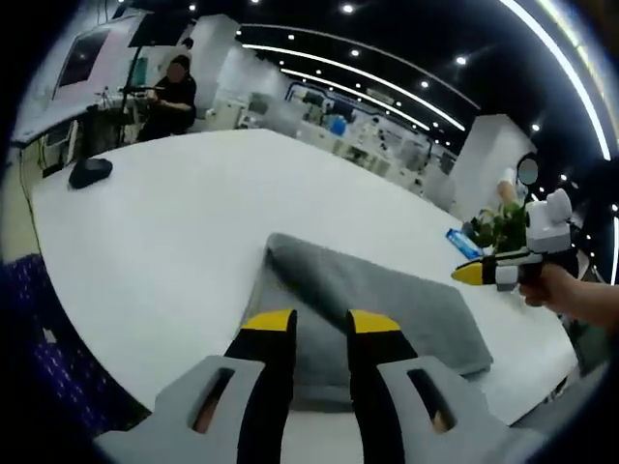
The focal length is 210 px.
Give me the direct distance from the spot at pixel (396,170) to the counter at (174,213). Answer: Straight line: 2989 mm.
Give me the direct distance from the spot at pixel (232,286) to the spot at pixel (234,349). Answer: Straight line: 143 mm.
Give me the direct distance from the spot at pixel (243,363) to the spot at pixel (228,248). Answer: Straight line: 207 mm.
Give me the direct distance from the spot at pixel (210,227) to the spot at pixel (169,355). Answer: Straight line: 192 mm.
